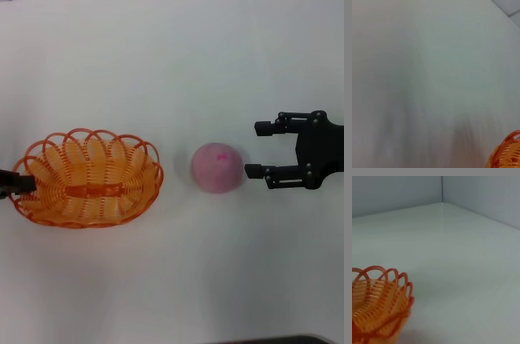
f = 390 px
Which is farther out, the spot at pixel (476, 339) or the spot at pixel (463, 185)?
the spot at pixel (463, 185)

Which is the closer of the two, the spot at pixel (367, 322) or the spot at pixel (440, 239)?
the spot at pixel (367, 322)

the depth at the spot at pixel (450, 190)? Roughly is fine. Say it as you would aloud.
nine hundred ten millimetres

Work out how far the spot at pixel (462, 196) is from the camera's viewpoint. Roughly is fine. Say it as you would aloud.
eight hundred sixty-eight millimetres

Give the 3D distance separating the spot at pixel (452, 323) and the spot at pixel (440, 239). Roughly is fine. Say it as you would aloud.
two hundred eighty-eight millimetres

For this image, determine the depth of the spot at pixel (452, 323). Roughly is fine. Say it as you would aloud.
four hundred thirty-eight millimetres

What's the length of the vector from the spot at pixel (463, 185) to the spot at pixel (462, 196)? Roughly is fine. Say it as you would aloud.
twenty-three millimetres

